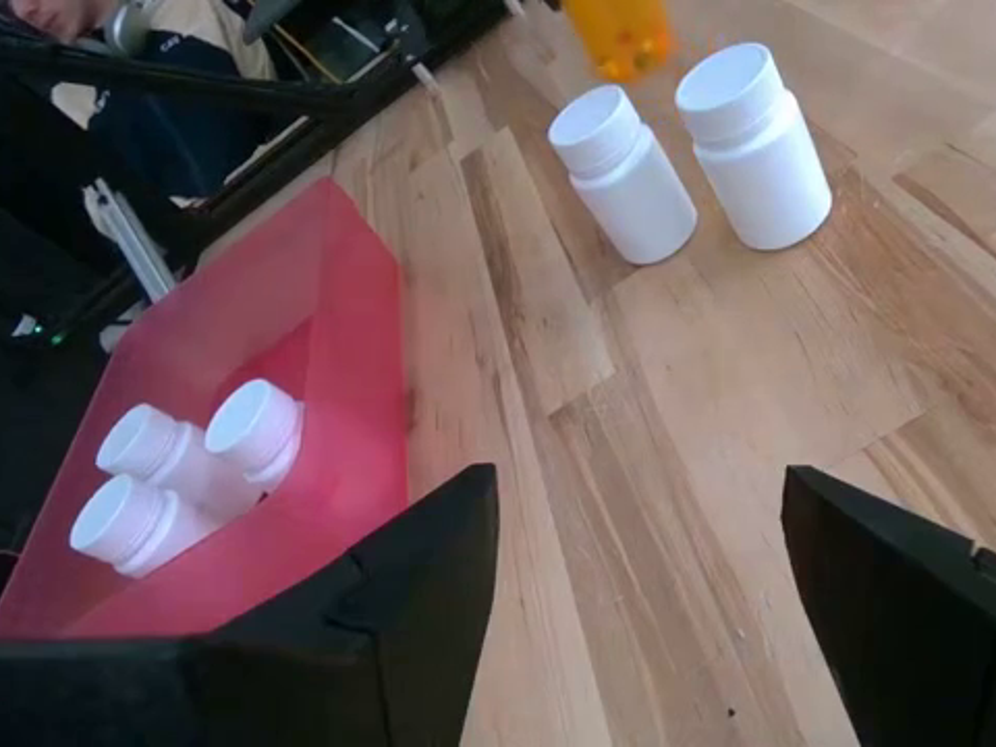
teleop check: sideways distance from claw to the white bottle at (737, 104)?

Maybe 39 mm to the right.

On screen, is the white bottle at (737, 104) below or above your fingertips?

The white bottle at (737, 104) appears above the fingertips in the 2D image.

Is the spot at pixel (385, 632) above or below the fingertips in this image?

The spot at pixel (385, 632) appears below the fingertips in the image.

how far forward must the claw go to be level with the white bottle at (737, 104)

Approx. 146 mm.

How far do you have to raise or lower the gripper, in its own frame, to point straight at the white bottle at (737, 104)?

Roughly 61 mm up.

